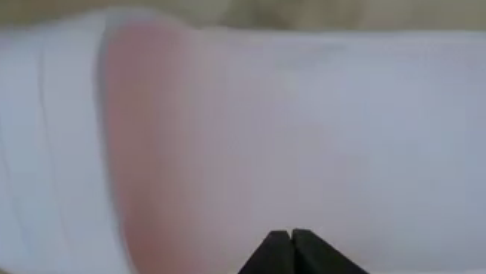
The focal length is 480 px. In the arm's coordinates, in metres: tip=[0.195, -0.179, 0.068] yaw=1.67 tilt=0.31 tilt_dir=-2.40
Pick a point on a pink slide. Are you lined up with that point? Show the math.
Pink slide: pixel (103, 102)
Spot straight below the gripper: (295, 201)
Gap right in the picture ~ -0.051 m
Gap up in the picture ~ 0.034 m
Picture right, in the arm's axes = (cos(yaw), sin(yaw)) = (cos(1.67), sin(1.67)) = (-0.099, 0.995)
Picture up, in the arm's axes = (-sin(yaw), cos(yaw)) = (-0.995, -0.099)
Move = gap right * picture right + gap up * picture up = -0.051 * (-0.099, 0.995) + 0.034 * (-0.995, -0.099) = (-0.029, -0.054) m
New position = tip + move = (0.195, -0.179) + (-0.029, -0.054) = (0.166, -0.233) m
Distance to move = sqrt((-0.029)**2 + (-0.054)**2) = 0.061 m
Lined up (within 0.02 m)? 0.061 >= 0.02, so no
